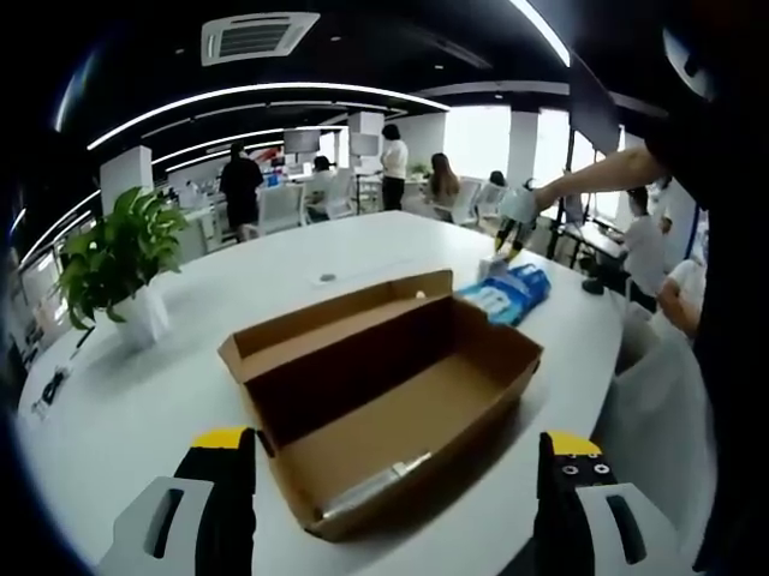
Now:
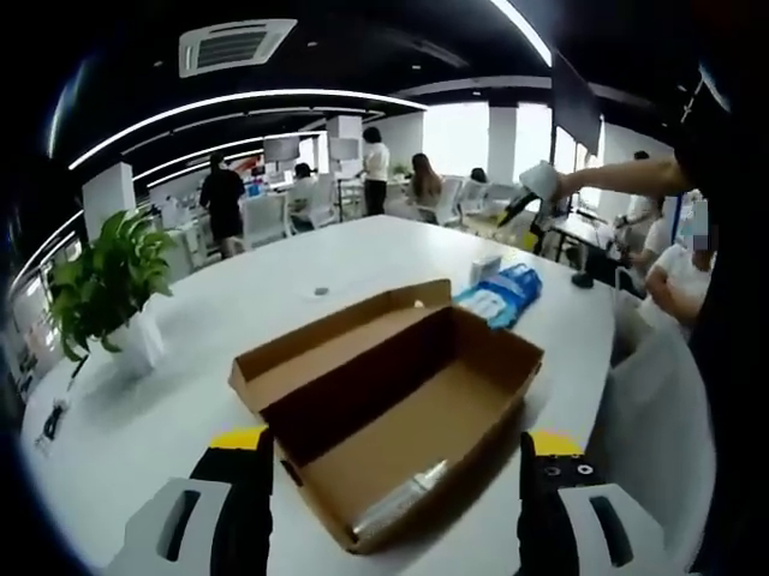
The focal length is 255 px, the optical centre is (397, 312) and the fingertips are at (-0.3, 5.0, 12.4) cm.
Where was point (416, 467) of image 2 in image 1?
[400, 455]
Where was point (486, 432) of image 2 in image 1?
[471, 424]
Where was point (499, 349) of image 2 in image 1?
[498, 344]
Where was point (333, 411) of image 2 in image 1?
[321, 391]
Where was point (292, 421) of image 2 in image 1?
[279, 398]
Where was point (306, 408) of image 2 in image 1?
[293, 385]
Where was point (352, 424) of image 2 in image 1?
[340, 407]
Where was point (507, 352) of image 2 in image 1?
[506, 347]
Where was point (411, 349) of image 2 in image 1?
[406, 337]
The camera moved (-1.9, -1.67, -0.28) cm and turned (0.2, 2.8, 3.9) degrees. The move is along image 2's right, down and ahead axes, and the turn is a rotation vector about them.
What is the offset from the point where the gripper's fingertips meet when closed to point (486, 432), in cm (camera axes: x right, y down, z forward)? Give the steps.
Match in image 1: (471, 424)
Lens distortion: too large to triangulate
Depth ≈ 19.5 cm
Right of the camera ≈ 7.7 cm
Down from the camera ≈ 10.5 cm
Offset = (right, down, depth) − fingertips = (7.7, 10.5, 19.5) − (-0.3, 5.0, 12.4) = (8.0, 5.5, 7.1) cm
Between the fingers? no
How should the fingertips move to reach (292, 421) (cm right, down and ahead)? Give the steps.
Match in image 1: (279, 398)
Lens distortion: large, but it has little effect on this depth
Without the rotation = (279, 398) rotated by (-0.2, -2.8, -3.9) degrees = (270, 410)
Shift in x = 270 − 292 = -22 px
Pixels from centre = 270 − 397 = -127 px
Depth = (focal length × move right − pixels from centre × move ahead) / shift = (255 × (-1.9) − (-127) × (-0.28)) / (-22) = (-484.5 − 35.56) / (-22) = -520.06 / (-22) = 23.6 cm
Right of the camera ≈ -11.1 cm
Down from the camera ≈ 11.7 cm
Offset = (right, down, depth) − fingertips = (-11.1, 11.7, 23.6) − (-0.3, 5.0, 12.4) = (-10.8, 6.7, 11.2) cm
Between the fingers? no
